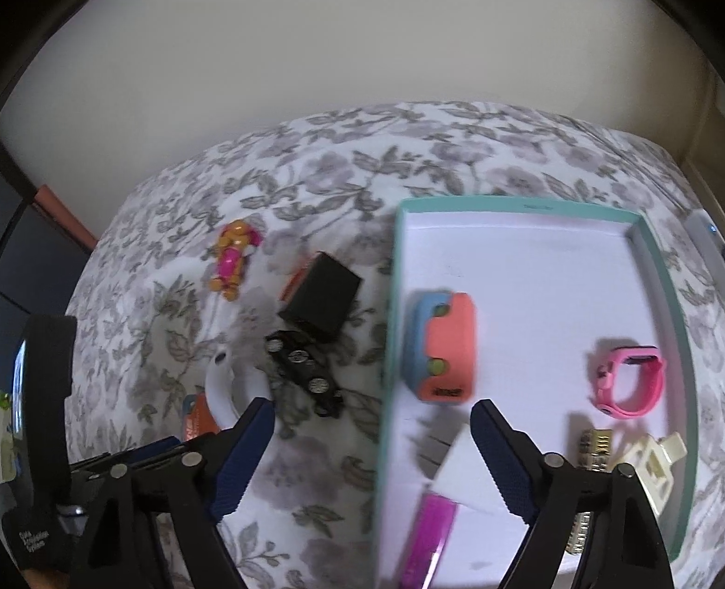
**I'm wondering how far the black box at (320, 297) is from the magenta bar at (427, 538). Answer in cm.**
Around 16.8 cm.

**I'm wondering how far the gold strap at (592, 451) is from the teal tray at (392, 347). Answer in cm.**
Around 14.1 cm.

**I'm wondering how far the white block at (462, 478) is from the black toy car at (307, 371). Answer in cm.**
Around 11.0 cm.

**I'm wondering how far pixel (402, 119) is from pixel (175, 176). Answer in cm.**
Around 48.5 cm.

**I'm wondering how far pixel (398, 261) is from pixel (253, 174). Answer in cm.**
Around 29.1 cm.

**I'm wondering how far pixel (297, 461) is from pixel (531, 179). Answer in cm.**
Around 32.5 cm.

